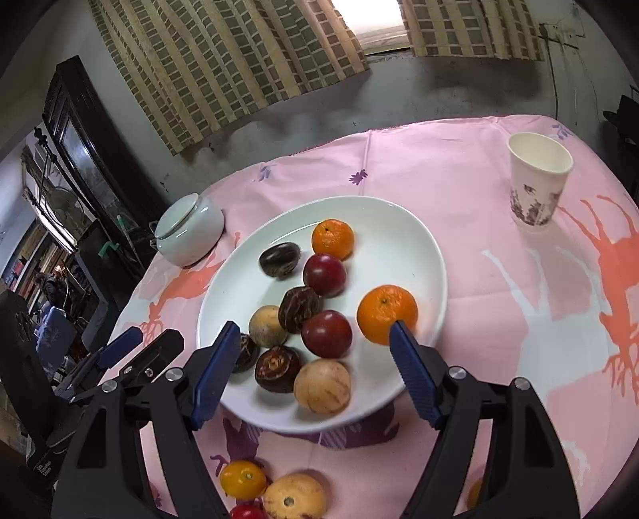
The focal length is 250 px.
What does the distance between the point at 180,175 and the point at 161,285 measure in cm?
99.9

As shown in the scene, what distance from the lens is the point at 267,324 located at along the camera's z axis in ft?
0.689

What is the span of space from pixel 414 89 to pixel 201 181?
3.530 feet

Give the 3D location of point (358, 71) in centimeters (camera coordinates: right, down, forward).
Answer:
(13.5, -61.1, 61.1)

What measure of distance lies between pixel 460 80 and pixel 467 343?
869 millimetres

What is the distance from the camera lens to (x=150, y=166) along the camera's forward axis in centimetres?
111.0

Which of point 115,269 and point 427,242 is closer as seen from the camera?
point 427,242

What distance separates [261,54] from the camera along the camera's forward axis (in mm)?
532

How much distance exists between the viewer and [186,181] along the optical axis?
3.797 ft

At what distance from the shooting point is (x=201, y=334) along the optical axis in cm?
23.6

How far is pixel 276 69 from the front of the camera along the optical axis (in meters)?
0.542

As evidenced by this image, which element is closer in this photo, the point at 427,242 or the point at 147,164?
the point at 427,242

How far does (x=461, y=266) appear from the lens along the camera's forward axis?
20.0 centimetres

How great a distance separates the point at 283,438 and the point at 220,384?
128 mm

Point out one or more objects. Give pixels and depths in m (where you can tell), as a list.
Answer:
- tan fruit [294,496]
- yellow fruit [242,479]
- paper cup [538,182]
- white plate [407,239]: 0.225 m

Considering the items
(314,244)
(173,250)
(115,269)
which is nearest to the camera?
(314,244)

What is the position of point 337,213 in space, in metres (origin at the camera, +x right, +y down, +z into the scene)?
(0.025, -0.056, 0.286)

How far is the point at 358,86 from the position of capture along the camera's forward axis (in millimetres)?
686
